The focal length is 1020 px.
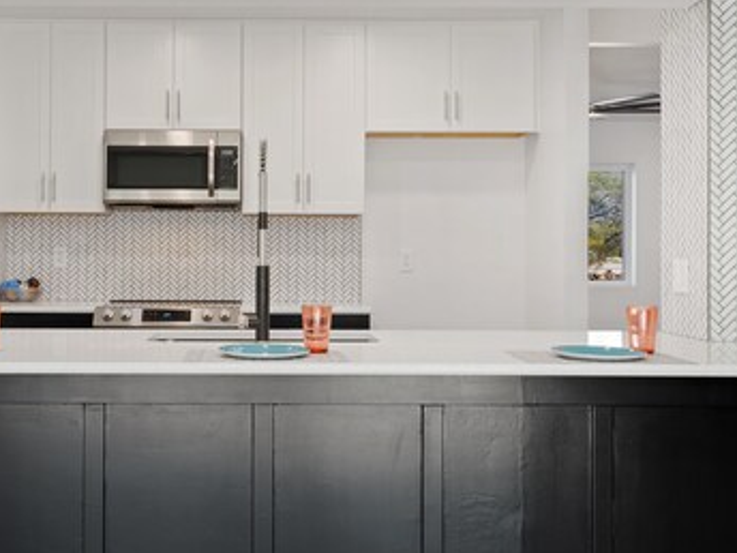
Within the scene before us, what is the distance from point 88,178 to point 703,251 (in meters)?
3.17

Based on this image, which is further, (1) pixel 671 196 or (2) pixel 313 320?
(1) pixel 671 196

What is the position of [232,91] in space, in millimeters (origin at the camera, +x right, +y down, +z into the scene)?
(-727, -992, 5360)

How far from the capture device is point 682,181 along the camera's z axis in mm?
3628

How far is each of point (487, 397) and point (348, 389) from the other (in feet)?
1.32

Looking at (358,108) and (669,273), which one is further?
(358,108)

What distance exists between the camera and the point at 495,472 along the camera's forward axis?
303 cm

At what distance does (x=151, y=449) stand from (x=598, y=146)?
7.38 metres

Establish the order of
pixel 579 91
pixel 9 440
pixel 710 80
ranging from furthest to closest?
pixel 579 91, pixel 710 80, pixel 9 440

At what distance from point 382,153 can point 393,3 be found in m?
2.37

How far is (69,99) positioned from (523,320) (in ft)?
9.10

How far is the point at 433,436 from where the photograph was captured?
3.00 meters

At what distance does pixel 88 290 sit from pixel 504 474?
330cm

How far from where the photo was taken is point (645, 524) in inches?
121

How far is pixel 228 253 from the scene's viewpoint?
568 centimetres

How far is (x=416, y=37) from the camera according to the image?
545 centimetres

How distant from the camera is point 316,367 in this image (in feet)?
9.19

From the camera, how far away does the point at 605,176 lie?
9.79 meters

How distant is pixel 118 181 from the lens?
522 centimetres

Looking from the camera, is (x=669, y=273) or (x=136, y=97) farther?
(x=136, y=97)

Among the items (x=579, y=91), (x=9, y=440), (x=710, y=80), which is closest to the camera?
(x=9, y=440)

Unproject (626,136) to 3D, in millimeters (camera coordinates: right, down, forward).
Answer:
(2347, -1295, 9578)

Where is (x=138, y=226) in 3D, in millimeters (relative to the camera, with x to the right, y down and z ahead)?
(-1294, -281, 5623)
